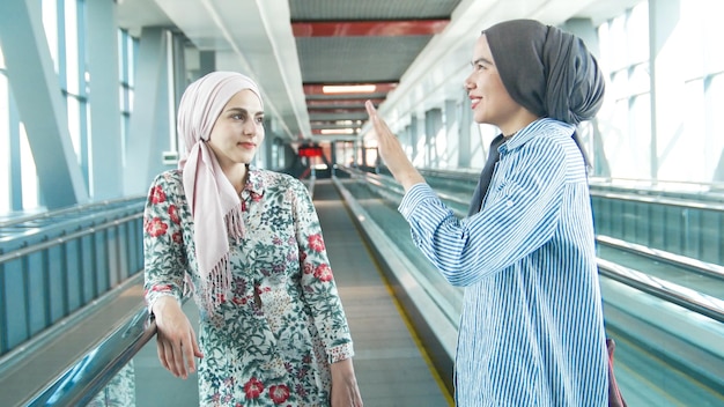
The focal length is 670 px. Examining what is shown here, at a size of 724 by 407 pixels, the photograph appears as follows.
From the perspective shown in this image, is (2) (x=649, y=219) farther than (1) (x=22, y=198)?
No

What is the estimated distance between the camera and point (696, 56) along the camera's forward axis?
1366 cm

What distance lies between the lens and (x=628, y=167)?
17.8 m

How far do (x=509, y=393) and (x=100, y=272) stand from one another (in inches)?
319

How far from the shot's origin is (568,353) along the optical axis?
1.58 meters

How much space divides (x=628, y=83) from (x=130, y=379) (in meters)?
17.6

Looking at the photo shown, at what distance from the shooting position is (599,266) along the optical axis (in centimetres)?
327

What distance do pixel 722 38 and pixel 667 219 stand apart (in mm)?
7825

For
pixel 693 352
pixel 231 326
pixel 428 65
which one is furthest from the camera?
pixel 428 65

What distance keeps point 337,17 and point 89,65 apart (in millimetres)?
5918

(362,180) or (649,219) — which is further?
(362,180)

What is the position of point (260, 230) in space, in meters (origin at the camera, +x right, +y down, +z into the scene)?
(-0.31, 0.08, 2.08)

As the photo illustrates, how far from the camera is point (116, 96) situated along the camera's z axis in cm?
1245

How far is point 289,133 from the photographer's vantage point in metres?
57.7

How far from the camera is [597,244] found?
4535 mm

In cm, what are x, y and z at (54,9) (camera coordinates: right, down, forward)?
(-670, -423, 1467)

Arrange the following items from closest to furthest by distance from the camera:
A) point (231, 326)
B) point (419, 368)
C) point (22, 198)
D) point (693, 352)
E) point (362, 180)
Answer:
point (231, 326) → point (693, 352) → point (419, 368) → point (22, 198) → point (362, 180)

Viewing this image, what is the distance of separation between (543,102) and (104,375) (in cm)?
132

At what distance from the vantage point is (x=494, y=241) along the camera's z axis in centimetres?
146

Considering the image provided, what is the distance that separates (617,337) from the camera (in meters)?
3.62

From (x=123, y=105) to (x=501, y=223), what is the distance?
64.3 ft

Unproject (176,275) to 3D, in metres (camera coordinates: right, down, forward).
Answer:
(-0.56, 0.22, 2.02)

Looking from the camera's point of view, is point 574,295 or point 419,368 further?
point 419,368
